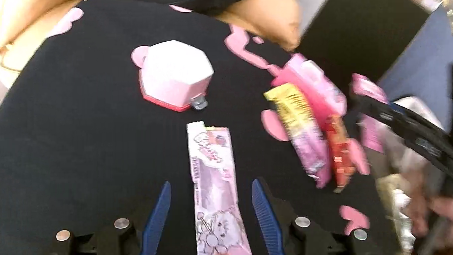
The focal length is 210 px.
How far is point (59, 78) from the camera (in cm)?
14.6
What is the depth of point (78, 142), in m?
0.128
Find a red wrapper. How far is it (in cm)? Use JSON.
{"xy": [340, 152], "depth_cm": 20.8}
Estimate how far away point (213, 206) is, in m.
0.143
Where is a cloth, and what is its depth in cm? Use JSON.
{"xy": [79, 129], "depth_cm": 13.3}
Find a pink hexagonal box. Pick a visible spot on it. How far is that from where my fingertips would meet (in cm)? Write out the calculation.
Where the fingertips would meet: at (209, 188), depth ≈ 13.1 cm
Pink hexagonal box: at (176, 79), depth ≈ 16.3 cm
Forward = object depth − fingertip depth = 16.3 − 13.1 = 3.2 cm
Right of the fingertips ≈ -2.8 cm
Down from the fingertips ≈ -8.1 cm
Total distance = √(forward² + right² + down²) = √(3.2² + (-2.8)² + (-8.1)²) = 9.1 cm
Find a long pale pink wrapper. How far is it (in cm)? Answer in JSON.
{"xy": [217, 199], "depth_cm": 14.8}
